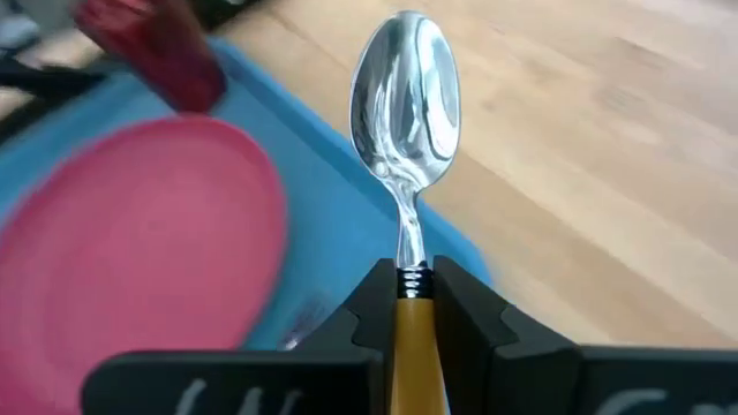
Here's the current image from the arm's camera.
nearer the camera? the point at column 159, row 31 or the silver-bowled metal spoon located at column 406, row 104 the silver-bowled metal spoon located at column 406, row 104
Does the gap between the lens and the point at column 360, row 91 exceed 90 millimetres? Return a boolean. true
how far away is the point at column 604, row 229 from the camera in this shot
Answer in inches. 10 inches
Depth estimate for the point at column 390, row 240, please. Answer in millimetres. 277 millimetres
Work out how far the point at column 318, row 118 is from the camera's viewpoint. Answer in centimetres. 33 centimetres
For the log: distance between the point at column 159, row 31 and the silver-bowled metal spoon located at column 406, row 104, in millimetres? 277 millimetres
